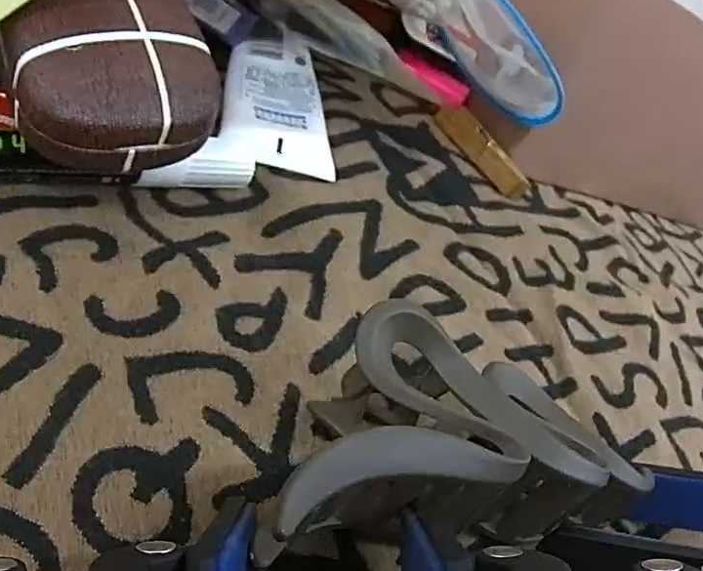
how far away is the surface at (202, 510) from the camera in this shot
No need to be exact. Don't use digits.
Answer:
sixteen centimetres
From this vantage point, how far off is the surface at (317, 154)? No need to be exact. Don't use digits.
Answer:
twenty-eight centimetres
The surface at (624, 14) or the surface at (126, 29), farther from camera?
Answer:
the surface at (624, 14)
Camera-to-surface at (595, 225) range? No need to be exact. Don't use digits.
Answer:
thirty-six centimetres
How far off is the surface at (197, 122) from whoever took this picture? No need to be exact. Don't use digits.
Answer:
twenty centimetres
